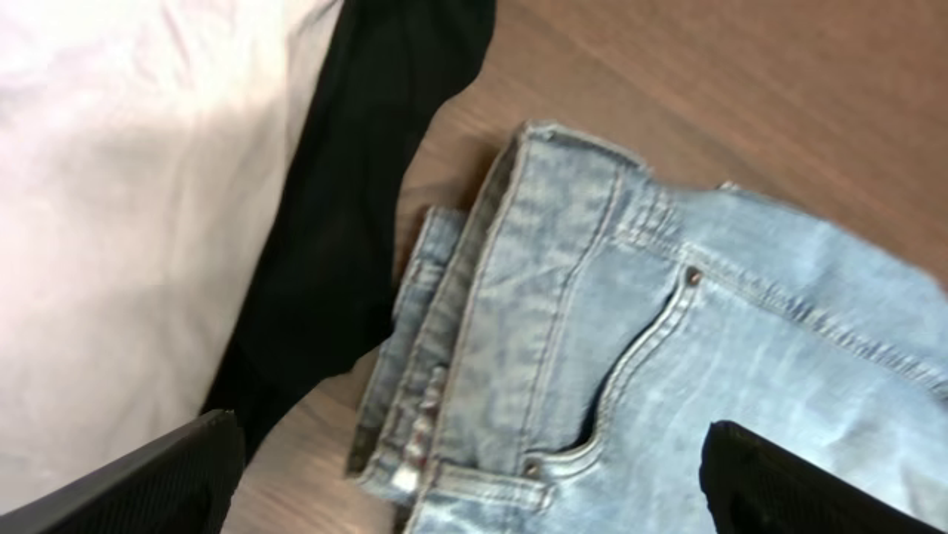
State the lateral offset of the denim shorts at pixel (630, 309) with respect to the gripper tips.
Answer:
right by 7.3 cm
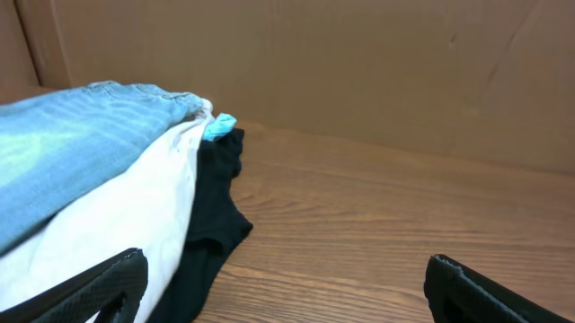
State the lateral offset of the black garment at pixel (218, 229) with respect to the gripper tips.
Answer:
left by 7.3 cm
